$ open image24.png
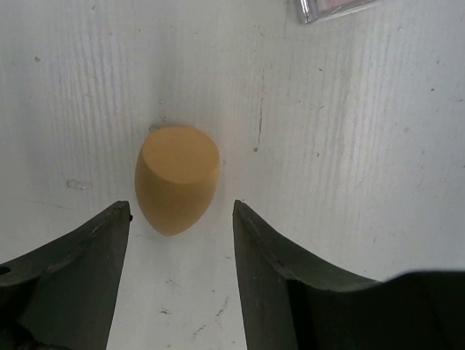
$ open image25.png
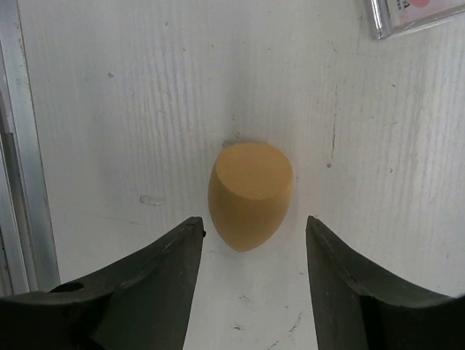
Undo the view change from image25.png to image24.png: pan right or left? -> Left.
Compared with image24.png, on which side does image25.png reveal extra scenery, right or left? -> Left.
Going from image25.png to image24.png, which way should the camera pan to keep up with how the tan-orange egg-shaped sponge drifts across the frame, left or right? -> Left.
